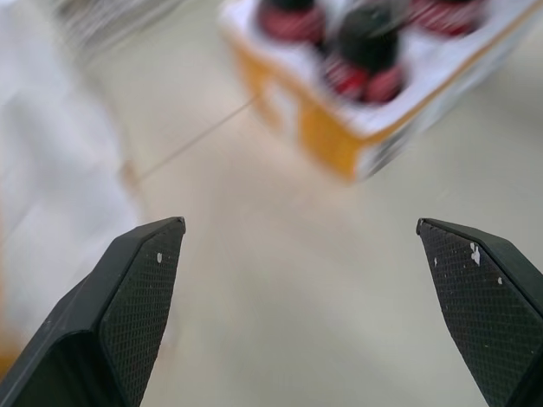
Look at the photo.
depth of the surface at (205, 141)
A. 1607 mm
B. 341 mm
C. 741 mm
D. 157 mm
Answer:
B. 341 mm
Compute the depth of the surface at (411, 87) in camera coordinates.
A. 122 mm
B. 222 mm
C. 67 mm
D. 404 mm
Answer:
B. 222 mm
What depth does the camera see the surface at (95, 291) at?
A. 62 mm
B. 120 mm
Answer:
A. 62 mm
